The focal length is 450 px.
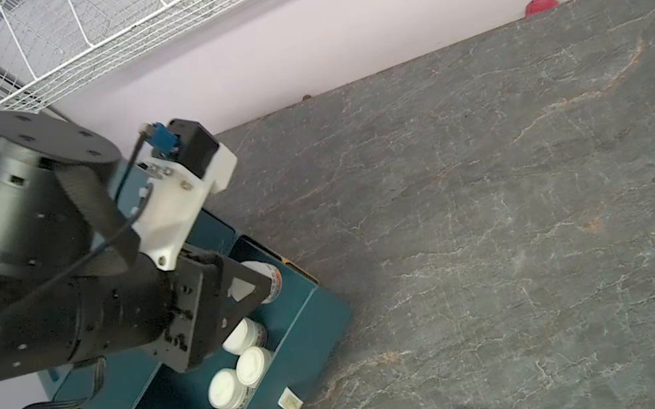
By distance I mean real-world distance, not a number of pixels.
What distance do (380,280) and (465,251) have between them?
10.5cm

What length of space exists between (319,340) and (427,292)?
140 millimetres

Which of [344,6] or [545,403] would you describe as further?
[344,6]

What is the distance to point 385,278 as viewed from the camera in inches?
20.80

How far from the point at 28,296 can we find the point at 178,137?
0.121 meters

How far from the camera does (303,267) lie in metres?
0.605

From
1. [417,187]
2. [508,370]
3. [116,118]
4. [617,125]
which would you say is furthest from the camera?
[116,118]

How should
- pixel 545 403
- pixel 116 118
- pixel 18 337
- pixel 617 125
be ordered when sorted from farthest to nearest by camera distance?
1. pixel 116 118
2. pixel 617 125
3. pixel 545 403
4. pixel 18 337

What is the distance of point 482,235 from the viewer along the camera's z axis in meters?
0.484

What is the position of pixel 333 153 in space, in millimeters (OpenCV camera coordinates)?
(13, -72, 670)

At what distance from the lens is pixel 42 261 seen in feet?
0.670

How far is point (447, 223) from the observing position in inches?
20.23

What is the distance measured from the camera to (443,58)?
0.633 m

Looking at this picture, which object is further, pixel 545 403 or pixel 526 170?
pixel 526 170

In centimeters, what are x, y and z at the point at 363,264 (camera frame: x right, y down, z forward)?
(4.7, 6.7, 55.3)

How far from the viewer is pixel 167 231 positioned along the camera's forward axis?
29.1 centimetres

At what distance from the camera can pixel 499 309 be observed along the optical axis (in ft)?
1.446

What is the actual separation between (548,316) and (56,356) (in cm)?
38.7

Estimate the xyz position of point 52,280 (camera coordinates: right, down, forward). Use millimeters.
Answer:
(-120, 30, 210)

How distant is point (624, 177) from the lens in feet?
1.402

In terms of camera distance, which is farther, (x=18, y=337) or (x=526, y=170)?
(x=526, y=170)

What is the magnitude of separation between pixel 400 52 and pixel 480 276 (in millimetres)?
358

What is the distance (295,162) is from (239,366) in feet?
1.118
